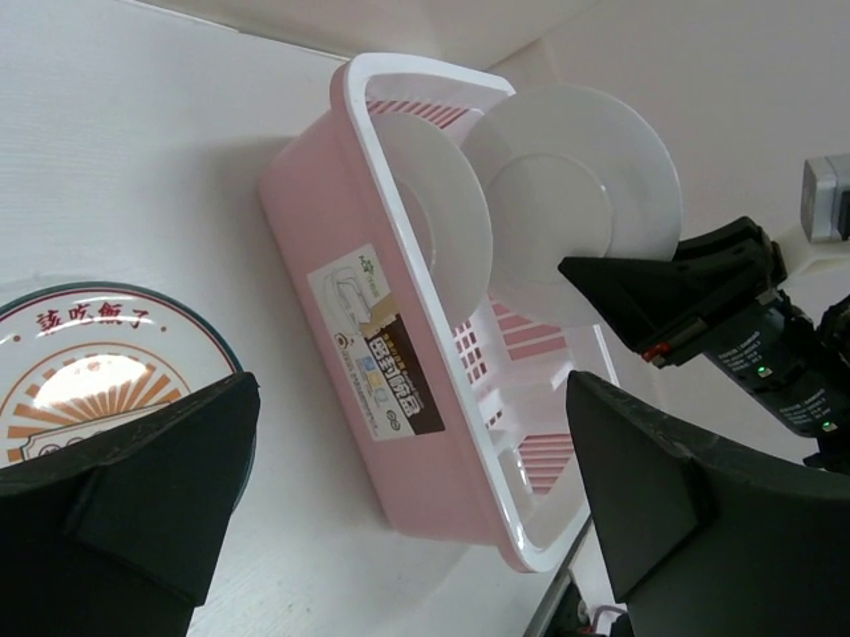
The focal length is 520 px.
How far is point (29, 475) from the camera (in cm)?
7.7
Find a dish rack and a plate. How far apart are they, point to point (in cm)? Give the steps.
Dish rack: pixel (485, 471), depth ≈ 37.0 cm
Plate: pixel (438, 185), depth ≈ 37.3 cm
Offset in the image plane ≈ 20.8 cm
Depth offset = 37.3 − 37.0 = 0.3 cm
Total distance = √(offset in the image plane² + depth offset²) = √(20.8² + 0.3²) = 20.8 cm
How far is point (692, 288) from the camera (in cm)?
32.2
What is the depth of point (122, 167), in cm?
35.8
